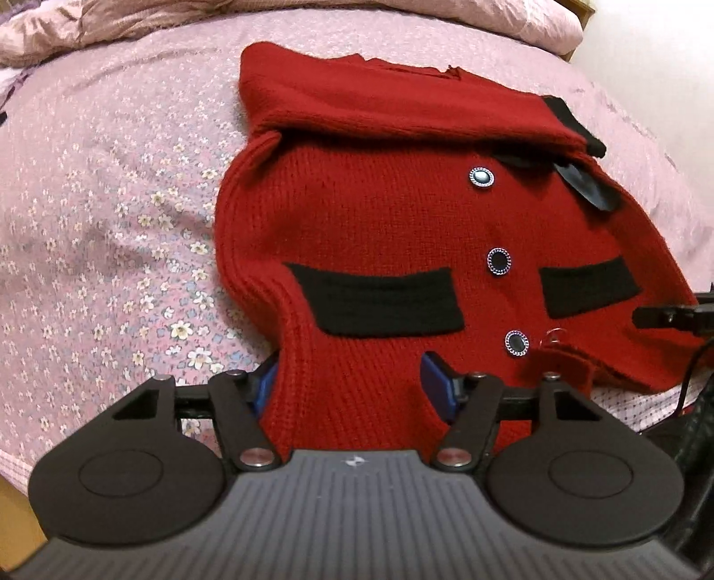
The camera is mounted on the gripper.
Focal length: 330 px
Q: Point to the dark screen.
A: I can't see the dark screen here.
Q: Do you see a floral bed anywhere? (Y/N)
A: Y
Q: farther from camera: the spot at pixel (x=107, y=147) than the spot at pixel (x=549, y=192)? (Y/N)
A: N
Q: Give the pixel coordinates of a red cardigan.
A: (x=393, y=232)
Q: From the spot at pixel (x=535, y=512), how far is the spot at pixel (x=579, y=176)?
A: A straight line from the spot at pixel (x=535, y=512) to the spot at pixel (x=579, y=176) would be 0.361m long.
